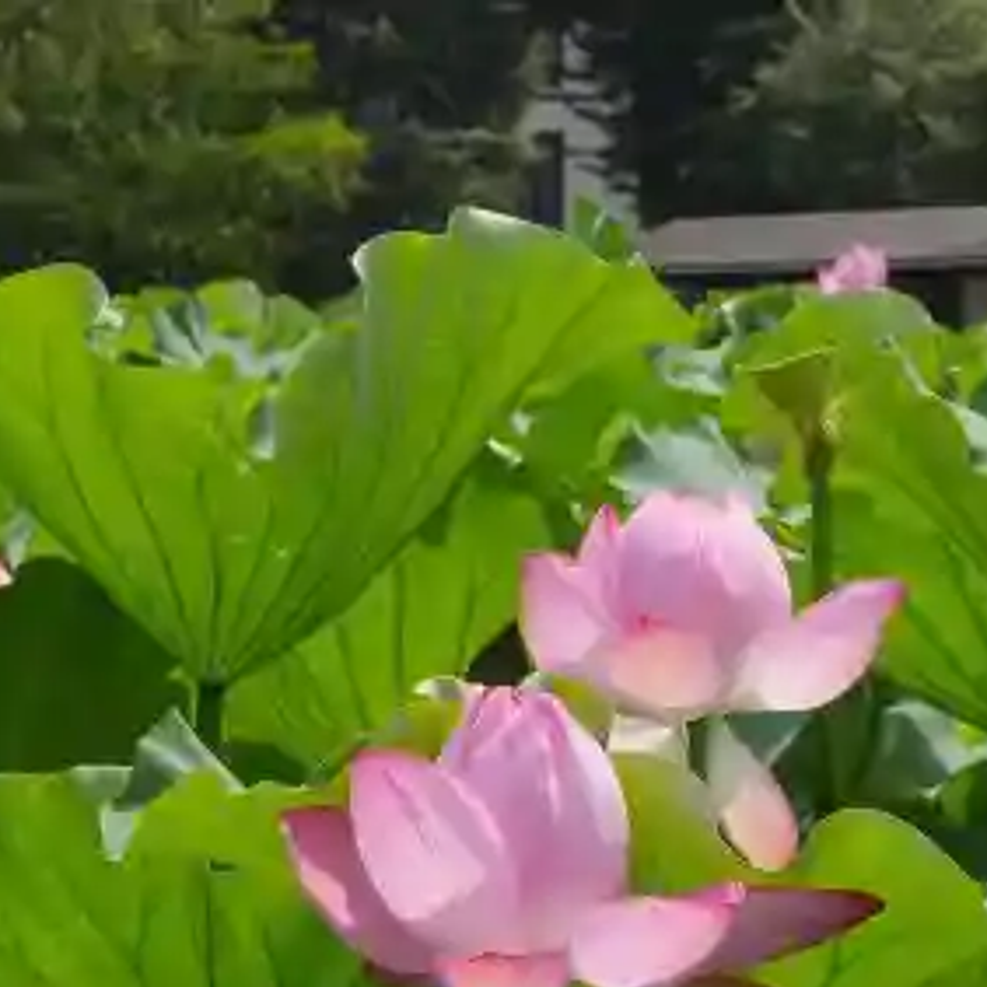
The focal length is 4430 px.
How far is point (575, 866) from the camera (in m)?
1.828
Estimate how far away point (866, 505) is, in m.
2.700
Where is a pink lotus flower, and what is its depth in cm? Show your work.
Location: (537, 880)
Edges: (285, 817), (859, 922)
Span in the image = √((859 − 285)² + (922 − 817)²) = 584 px
Actual span ≈ 24.0 cm
Distance = focal length × actual span / span in the image = 4430 × 24.0 / 584 = 182.1 cm
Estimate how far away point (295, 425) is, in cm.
245.6
